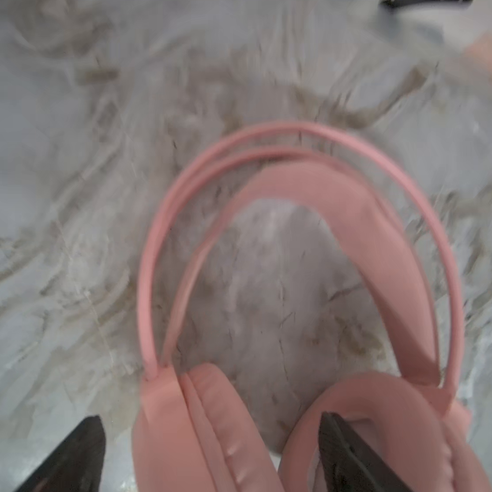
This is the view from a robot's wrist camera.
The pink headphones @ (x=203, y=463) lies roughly 1.0 inches from the fingertips.
